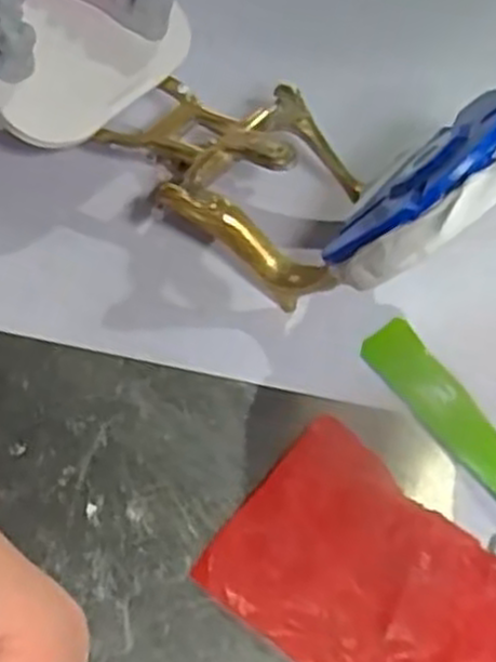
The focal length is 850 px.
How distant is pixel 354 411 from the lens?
24.9cm

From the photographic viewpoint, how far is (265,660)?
0.21 m

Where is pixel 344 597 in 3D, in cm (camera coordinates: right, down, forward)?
(2.3, 6.5, 21.6)

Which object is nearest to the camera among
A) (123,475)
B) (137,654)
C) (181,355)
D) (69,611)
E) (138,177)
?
(69,611)

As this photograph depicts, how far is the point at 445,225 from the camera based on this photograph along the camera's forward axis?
0.20m

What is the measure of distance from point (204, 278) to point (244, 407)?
1.91 inches

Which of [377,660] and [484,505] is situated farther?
[484,505]

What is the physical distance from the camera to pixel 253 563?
219 mm

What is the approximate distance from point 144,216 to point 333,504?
0.378ft

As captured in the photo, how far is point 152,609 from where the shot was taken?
21.1 centimetres

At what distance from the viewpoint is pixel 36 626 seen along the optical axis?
0.16m

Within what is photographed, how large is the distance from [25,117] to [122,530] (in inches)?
5.24

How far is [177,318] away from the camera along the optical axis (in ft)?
0.86

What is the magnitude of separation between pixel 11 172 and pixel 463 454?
0.584 feet

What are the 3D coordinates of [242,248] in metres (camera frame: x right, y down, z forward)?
(-0.002, -0.025, 0.258)

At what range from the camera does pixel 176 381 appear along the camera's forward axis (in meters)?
0.25

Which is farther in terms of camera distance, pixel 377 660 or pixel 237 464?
pixel 237 464

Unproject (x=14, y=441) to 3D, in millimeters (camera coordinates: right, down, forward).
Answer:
(-66, 31, 232)

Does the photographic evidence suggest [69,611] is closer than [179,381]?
Yes

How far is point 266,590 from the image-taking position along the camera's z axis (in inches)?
8.50

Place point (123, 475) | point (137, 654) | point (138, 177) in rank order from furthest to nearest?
point (138, 177) > point (123, 475) > point (137, 654)

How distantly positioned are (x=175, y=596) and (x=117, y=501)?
2.9 cm

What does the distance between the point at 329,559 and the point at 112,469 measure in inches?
2.40
